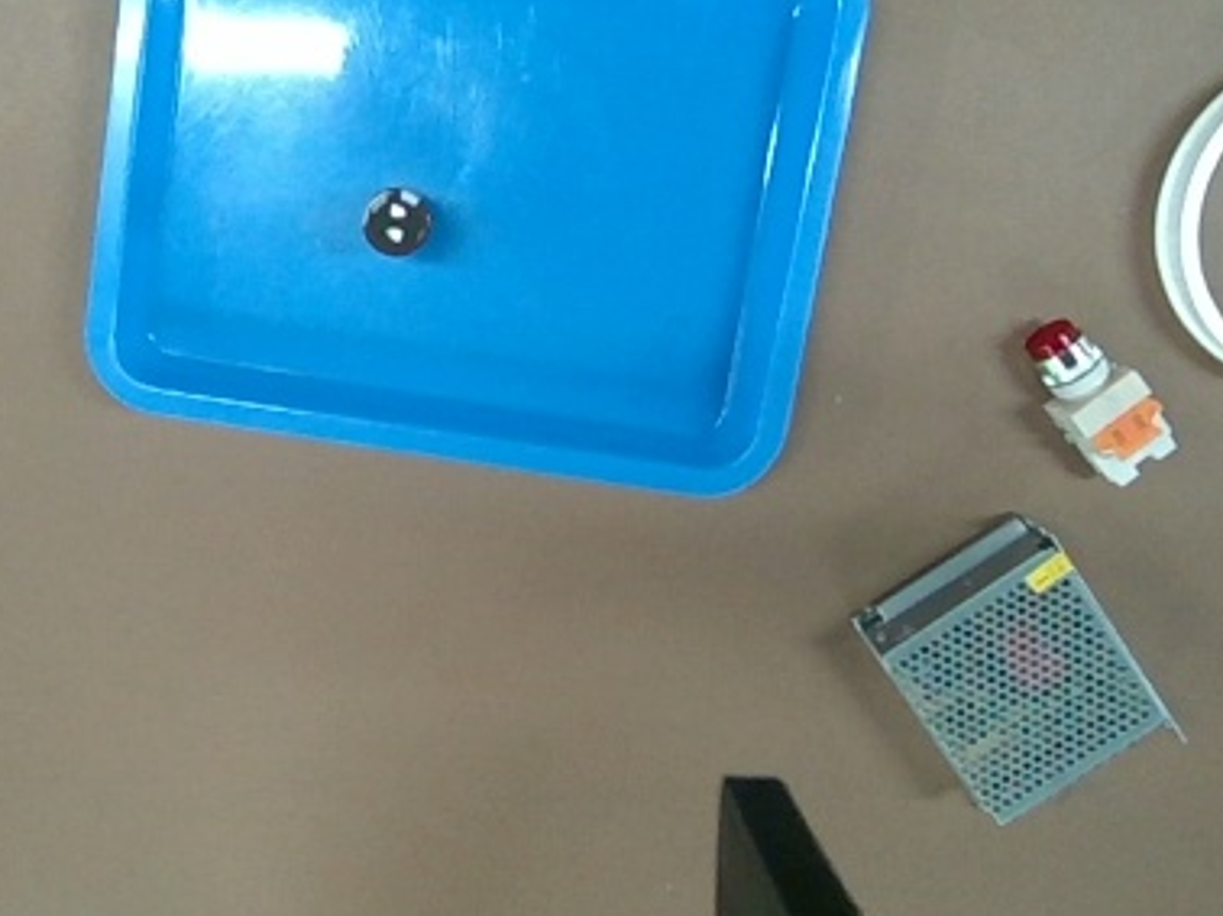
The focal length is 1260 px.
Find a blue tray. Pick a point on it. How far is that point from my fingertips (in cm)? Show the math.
Where the fingertips would meet: at (348, 847), depth ≈ 16.4 cm
Blue tray: at (600, 82), depth ≈ 59.3 cm
Ahead = object depth − fingertip depth = 59.3 − 16.4 = 42.9 cm
Right of the fingertips ≈ 9.2 cm
Down from the fingertips ≈ -20.0 cm
Straight-line distance = √(ahead² + right² + down²) = √(42.9² + 9.2² + (-20.0)²) = 48.2 cm
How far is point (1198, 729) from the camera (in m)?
0.64
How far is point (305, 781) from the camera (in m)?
0.66
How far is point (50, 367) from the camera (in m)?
0.62
